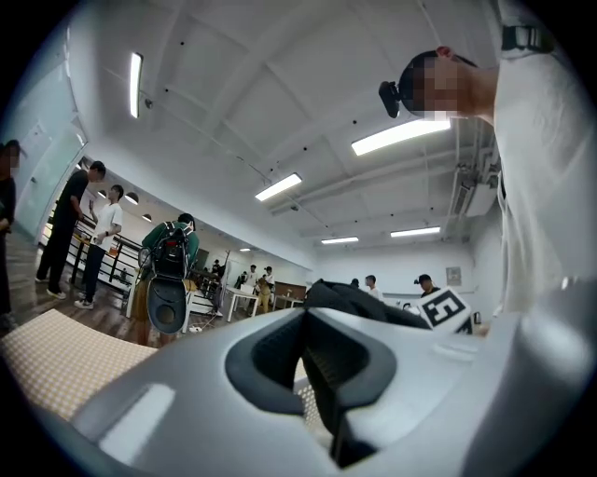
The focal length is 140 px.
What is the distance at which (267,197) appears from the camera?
8.669 feet

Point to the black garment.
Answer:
(363, 298)

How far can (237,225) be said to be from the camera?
3.48 m

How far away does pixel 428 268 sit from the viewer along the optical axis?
3.16m

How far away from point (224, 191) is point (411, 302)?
576.1 cm

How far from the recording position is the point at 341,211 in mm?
3669

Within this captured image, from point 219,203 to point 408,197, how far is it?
4426mm

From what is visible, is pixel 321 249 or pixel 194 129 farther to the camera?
pixel 321 249

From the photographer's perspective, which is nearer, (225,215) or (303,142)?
(303,142)

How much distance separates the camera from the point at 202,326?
6.604ft

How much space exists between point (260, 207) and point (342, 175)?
8.157 feet

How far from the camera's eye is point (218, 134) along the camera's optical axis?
7.622 ft

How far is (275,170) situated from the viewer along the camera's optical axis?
118.88 inches

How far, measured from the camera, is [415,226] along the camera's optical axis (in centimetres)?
329.4

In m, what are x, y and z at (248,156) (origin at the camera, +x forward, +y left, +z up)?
(2.795, 1.164, 1.811)

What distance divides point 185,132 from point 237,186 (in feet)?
6.20

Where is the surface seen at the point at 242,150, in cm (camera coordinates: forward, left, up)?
(265.9, 125.7, 190.8)

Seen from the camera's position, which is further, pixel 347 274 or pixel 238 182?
pixel 347 274
